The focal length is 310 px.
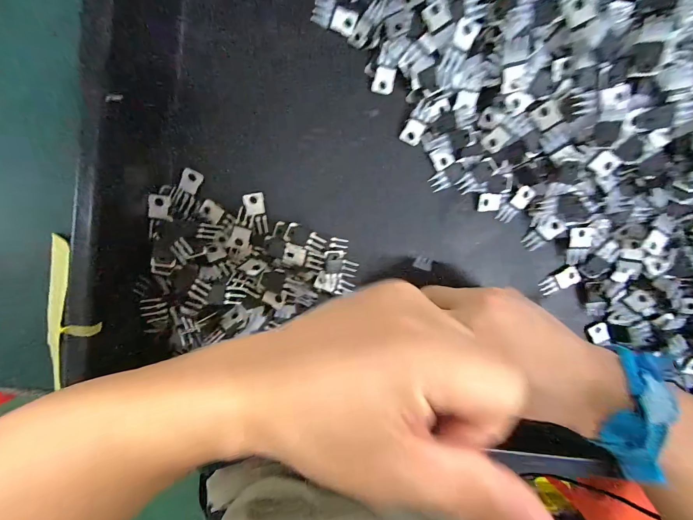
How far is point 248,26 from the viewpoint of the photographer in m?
0.244

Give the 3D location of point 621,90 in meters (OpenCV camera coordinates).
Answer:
(0.191, -0.118, 0.216)

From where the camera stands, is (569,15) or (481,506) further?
(569,15)

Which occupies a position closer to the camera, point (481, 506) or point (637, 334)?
point (481, 506)

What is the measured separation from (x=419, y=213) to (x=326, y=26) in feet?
0.553

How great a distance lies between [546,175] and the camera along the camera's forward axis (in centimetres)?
25.5

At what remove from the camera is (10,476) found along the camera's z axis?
0.161 metres

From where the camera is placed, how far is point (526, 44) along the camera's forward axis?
21.9 cm

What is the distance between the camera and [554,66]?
0.228m

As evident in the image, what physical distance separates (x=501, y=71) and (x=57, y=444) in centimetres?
37.0

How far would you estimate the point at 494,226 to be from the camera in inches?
11.10

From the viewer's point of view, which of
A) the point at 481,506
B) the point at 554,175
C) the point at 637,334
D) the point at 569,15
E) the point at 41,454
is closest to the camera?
the point at 481,506

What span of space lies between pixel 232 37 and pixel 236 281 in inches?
7.51

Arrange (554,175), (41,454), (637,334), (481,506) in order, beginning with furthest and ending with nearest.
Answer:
1. (637,334)
2. (554,175)
3. (41,454)
4. (481,506)

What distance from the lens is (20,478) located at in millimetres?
162

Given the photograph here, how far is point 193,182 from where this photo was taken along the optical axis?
251 millimetres

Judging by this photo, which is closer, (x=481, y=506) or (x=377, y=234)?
(x=481, y=506)

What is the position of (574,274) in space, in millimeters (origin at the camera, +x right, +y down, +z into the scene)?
(210, 14, 287)

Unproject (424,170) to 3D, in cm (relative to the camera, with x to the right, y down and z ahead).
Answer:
(6.8, -7.8, 27.1)

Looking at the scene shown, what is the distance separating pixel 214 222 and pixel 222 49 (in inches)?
5.33

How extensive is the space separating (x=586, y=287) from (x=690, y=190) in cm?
10.2

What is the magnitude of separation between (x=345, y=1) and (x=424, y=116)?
0.107 m

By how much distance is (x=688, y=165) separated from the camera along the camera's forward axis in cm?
22.6
